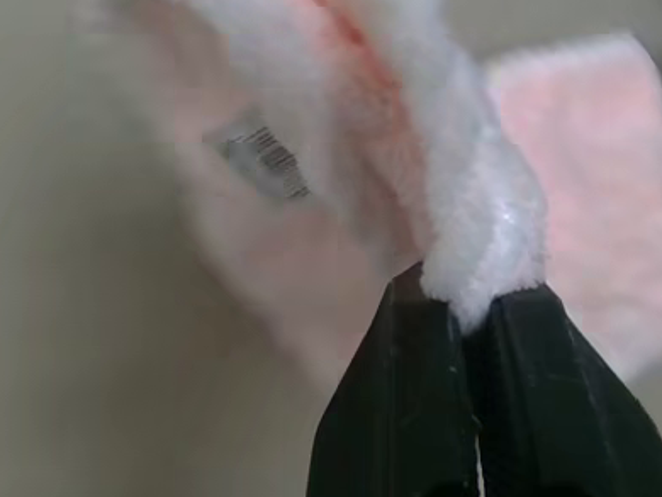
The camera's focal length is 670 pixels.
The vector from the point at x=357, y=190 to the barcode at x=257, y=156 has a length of 4 centimeters.
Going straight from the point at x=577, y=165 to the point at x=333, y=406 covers 22 centimeters.
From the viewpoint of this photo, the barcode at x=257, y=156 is 14 centimeters away.
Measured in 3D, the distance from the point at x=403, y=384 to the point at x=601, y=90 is 26 centimeters.
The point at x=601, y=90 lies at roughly 29 centimeters from the camera.
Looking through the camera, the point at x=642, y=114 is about 29 centimeters away.
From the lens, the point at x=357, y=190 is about 10 centimeters away.
